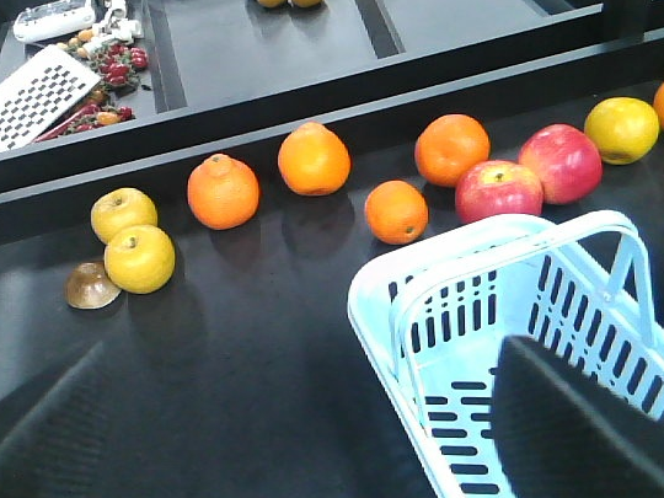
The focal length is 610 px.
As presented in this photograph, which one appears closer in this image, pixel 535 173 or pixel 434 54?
pixel 535 173

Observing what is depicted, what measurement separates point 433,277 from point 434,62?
608 mm

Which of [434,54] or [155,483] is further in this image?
[434,54]

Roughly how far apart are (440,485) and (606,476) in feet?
1.124

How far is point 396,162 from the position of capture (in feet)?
2.776

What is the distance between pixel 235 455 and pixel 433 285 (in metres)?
0.298

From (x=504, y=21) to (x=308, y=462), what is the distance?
0.845 metres

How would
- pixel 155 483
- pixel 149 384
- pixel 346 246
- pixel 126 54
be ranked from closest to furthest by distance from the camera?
pixel 155 483, pixel 149 384, pixel 346 246, pixel 126 54

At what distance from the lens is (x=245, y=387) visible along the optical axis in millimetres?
623

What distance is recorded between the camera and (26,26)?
1193 millimetres

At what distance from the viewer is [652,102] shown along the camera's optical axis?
86.0 centimetres

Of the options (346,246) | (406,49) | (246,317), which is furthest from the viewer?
(406,49)

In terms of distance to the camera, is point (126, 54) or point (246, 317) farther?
point (126, 54)

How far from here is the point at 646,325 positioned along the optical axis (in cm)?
44.0

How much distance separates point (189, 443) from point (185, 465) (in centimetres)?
2.1

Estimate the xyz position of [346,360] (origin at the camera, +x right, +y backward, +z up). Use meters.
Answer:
(0.014, -0.633, -0.115)

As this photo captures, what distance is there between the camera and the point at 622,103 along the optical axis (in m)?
0.741

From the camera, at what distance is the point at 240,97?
882 millimetres

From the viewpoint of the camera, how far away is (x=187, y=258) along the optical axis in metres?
0.763

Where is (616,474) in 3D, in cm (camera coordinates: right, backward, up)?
(3.4, -7.6, -2.7)

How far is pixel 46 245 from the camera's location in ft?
2.672

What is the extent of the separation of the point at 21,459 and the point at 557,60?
0.887m

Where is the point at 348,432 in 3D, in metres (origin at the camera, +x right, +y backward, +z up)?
(0.015, -0.579, -0.171)
